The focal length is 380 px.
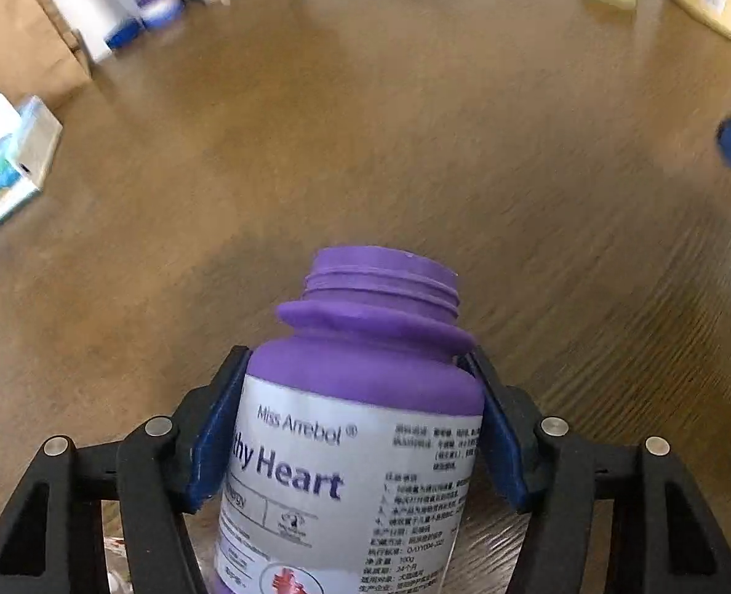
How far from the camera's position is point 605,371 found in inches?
5.00

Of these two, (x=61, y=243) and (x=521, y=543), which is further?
(x=61, y=243)

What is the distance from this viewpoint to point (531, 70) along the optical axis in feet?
0.639

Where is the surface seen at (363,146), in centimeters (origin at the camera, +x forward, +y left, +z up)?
(18.9, 0.1, 7.9)

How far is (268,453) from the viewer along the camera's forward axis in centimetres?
7.4

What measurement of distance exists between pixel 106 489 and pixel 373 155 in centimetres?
18.1

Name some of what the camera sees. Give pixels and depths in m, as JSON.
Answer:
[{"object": "purple supplement bottle", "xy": [351, 477], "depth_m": 0.070}]

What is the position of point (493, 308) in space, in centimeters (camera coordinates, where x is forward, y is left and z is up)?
(14.6, -5.1, -0.5)

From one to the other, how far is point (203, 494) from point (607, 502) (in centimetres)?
13.6

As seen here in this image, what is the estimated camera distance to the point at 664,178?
0.497 ft

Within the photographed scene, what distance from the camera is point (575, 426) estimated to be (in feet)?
0.400

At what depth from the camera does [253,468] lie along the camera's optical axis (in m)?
0.075

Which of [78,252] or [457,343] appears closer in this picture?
[457,343]

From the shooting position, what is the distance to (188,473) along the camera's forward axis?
66 mm

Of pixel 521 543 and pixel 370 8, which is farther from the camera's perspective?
pixel 370 8

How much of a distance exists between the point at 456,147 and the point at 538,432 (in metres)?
0.148

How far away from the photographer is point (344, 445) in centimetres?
7.1

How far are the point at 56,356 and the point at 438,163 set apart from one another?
0.247 meters
